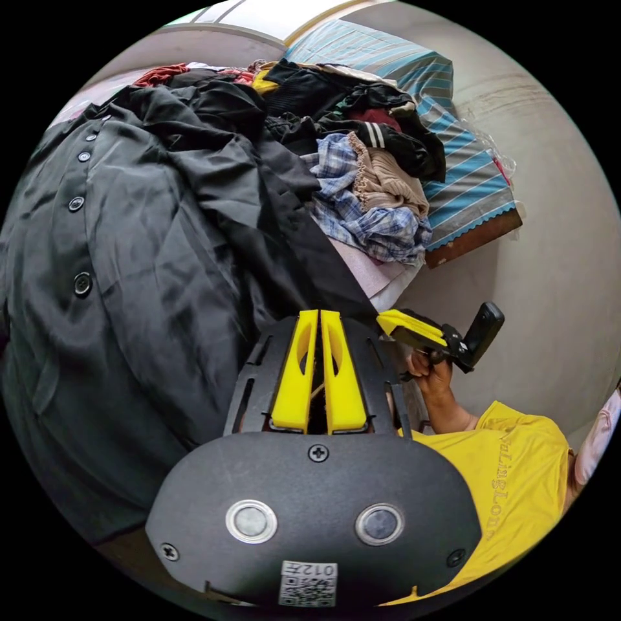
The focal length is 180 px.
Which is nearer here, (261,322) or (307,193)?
(261,322)

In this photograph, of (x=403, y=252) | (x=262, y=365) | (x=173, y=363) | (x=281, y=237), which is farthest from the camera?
(x=403, y=252)

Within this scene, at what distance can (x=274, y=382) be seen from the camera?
7.4cm

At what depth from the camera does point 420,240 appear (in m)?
0.513

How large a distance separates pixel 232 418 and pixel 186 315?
0.130 metres

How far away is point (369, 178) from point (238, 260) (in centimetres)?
38.3

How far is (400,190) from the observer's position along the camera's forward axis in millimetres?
381

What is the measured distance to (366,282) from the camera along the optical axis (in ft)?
1.214

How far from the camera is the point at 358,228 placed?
0.367m

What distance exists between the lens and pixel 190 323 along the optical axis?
0.148m

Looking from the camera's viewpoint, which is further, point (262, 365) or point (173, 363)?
point (173, 363)

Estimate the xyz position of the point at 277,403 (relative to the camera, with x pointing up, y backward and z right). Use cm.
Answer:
(-3.5, -6.7, -1.4)

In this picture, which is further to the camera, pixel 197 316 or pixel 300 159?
pixel 300 159

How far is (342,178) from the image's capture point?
1.139ft

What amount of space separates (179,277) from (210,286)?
35 millimetres

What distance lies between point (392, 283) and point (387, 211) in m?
0.189

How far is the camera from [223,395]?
0.144 m

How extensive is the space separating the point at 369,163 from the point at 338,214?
0.540 feet

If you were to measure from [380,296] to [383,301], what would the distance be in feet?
0.060

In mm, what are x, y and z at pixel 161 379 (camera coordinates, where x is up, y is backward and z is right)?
(-53, -115, -127)

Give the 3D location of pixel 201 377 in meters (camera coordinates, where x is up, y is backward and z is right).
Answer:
(-0.054, -0.137, -0.098)

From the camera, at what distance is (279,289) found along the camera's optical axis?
202 mm

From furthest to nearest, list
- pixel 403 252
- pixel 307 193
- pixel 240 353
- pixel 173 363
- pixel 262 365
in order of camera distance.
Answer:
1. pixel 403 252
2. pixel 307 193
3. pixel 240 353
4. pixel 173 363
5. pixel 262 365
